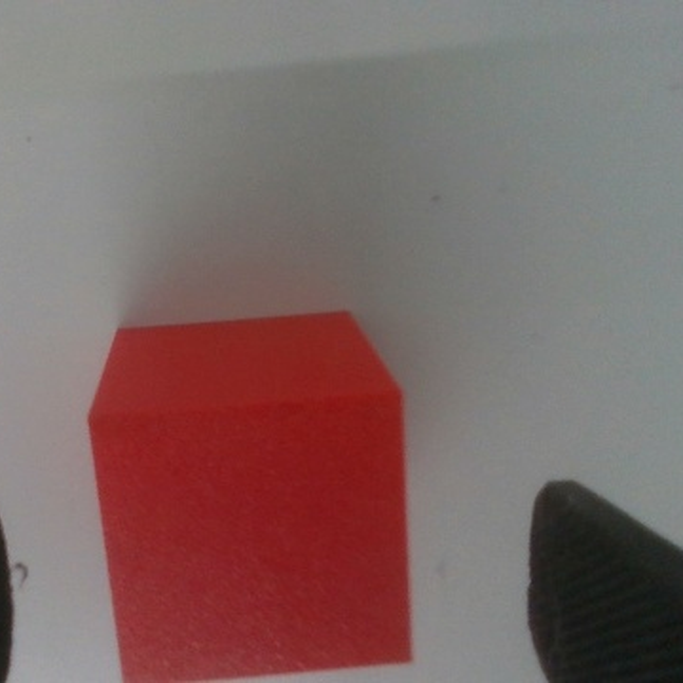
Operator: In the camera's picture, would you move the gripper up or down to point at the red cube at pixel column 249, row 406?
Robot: Up.
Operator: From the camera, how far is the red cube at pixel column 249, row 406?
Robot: Approx. 12 cm.
